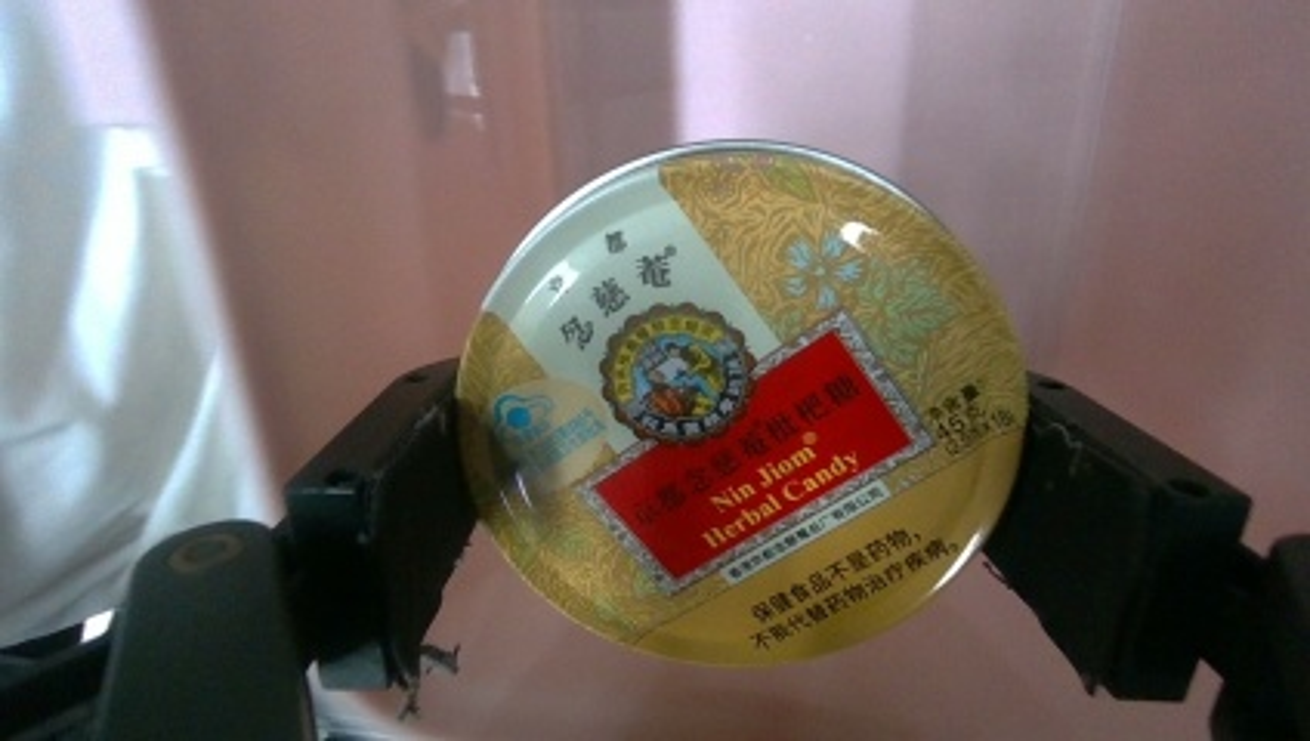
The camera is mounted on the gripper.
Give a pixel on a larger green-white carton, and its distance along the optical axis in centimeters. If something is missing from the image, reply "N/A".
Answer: N/A
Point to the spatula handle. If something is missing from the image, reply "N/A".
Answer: N/A
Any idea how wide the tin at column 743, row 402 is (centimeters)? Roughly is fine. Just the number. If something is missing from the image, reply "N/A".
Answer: 7
